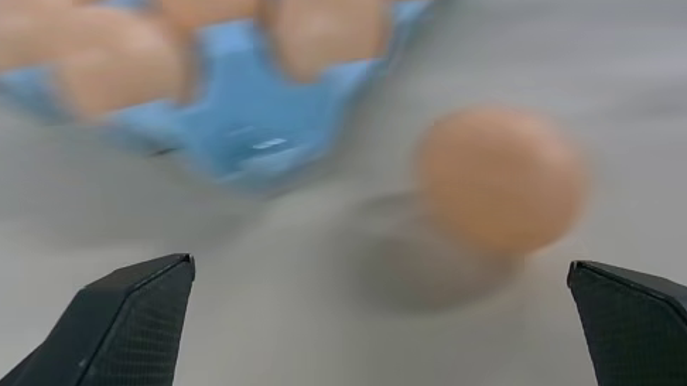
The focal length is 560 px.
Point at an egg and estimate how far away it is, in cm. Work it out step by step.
Location: (502, 176)
Endpoints: (417, 180), (587, 180)
Apparent span = 587 − 417 = 170 px
Actual span ≈ 4.5 cm
Distance = focal length × actual span ÷ apparent span = 560 × 4.5 ÷ 170 = 14.8 cm
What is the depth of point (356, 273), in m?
0.16
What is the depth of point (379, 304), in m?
0.15
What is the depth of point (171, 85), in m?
0.17
